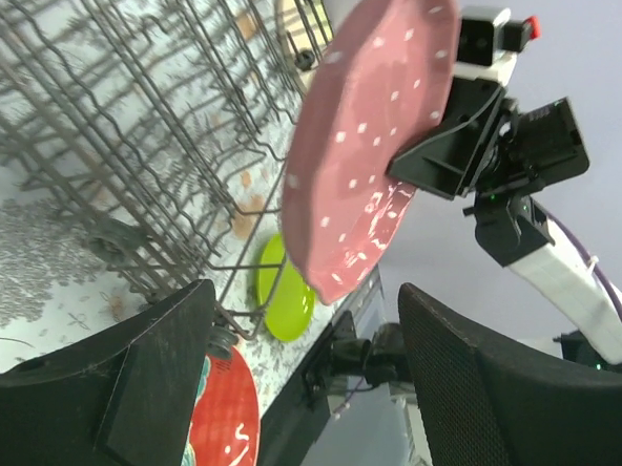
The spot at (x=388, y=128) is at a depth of 26.5 centimetres.
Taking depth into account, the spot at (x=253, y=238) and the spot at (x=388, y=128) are 29.9 centimetres apart.
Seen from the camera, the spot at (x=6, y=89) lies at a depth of 27.8 centimetres.
